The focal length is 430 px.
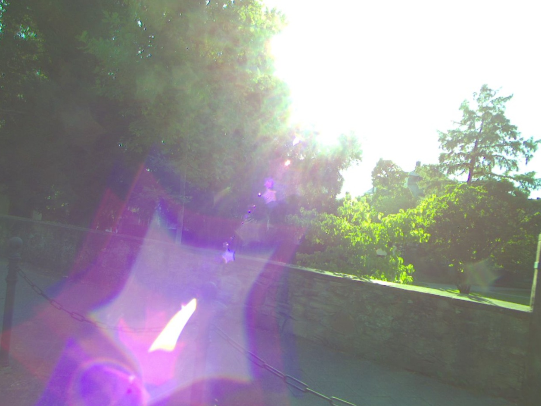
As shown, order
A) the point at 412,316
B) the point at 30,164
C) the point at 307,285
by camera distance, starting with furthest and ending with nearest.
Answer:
1. the point at 30,164
2. the point at 307,285
3. the point at 412,316

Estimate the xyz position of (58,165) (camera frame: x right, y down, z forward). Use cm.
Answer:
(-618, -105, 1201)

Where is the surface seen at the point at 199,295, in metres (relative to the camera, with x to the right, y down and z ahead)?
(-1.06, 1.32, 6.21)

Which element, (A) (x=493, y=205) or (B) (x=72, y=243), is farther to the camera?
(A) (x=493, y=205)

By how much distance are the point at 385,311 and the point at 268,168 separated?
16.0 meters

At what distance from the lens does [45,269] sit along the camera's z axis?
26.4 ft

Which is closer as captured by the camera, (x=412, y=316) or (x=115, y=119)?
(x=412, y=316)

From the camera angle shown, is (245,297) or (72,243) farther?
(72,243)

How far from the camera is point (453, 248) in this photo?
33.1 m

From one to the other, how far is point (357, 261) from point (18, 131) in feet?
33.9

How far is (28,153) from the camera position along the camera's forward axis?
1203 cm

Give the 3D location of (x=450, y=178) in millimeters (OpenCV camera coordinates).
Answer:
(24295, -3098, 60445)

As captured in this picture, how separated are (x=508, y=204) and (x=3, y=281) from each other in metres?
37.2

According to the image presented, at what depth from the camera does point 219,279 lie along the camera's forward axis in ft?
19.9

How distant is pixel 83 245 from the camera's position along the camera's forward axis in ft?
24.9

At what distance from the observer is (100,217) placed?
43.0 feet

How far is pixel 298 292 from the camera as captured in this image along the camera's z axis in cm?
544

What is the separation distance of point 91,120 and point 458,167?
52.1 m

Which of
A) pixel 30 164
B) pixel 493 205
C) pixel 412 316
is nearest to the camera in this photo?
pixel 412 316

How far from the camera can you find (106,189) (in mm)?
12566

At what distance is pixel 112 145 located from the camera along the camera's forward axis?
12796 millimetres

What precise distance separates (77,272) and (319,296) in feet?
15.7

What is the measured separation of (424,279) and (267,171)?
38132 millimetres
